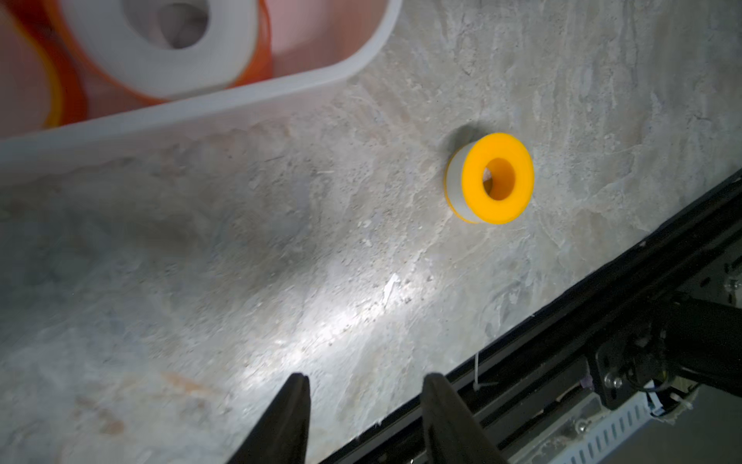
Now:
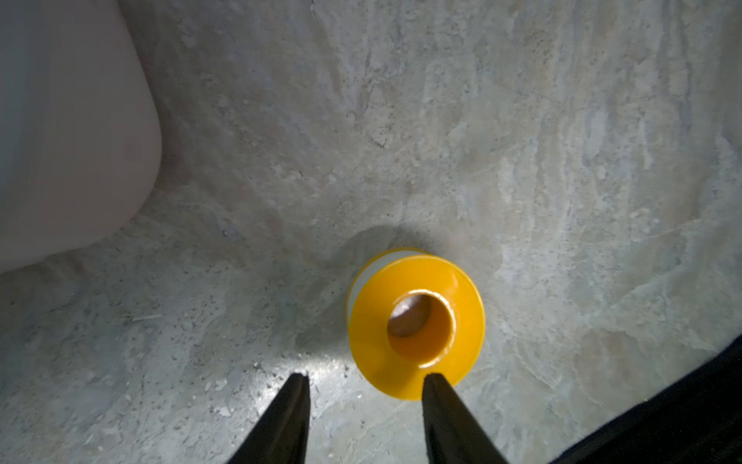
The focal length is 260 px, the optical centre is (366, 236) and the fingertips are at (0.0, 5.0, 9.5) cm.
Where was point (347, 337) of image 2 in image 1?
[445, 197]
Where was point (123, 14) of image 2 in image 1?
out of view
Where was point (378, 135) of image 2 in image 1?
[467, 67]
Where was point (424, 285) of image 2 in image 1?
[502, 154]
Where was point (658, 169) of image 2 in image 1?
[619, 109]
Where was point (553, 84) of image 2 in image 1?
[564, 47]
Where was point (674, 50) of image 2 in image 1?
[628, 35]
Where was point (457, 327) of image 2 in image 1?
[519, 180]
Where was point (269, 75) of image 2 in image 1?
[407, 19]
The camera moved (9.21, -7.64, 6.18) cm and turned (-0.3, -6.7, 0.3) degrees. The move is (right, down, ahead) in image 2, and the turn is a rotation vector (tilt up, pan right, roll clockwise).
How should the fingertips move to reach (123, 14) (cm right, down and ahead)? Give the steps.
Match in image 1: out of view, so can't triangulate
Depth by eye: about 10.4 cm
Right of the camera: about -9.7 cm
Down from the camera: about -8.3 cm
Offset = (right, down, depth) - fingertips = (-9.7, -8.3, 10.4) - (0.0, 5.0, 9.5) = (-9.7, -13.3, 0.9) cm
Between the fingers? no
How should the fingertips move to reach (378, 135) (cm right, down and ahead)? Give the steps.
Match in image 1: (467, 67)
Lens distortion: small
Without the rotation = (467, 67) rotated by (0.3, 6.7, -0.3) degrees = (503, 55)
Shift in x = 503 - 378 = 125 px
Pixels from centre = 503 - 366 = 137 px
Depth = (focal length * move right - pixels from centre * move ahead) / shift = (260 * 9.21 - 137 * 6.18) / 125 = (2394.6 - 846.66) / 125 = 1547.94 / 125 = 12.4 cm
Right of the camera: about 0.6 cm
Down from the camera: about -4.5 cm
Offset = (right, down, depth) - fingertips = (0.6, -4.5, 12.4) - (0.0, 5.0, 9.5) = (0.6, -9.5, 2.9) cm
Between the fingers? no
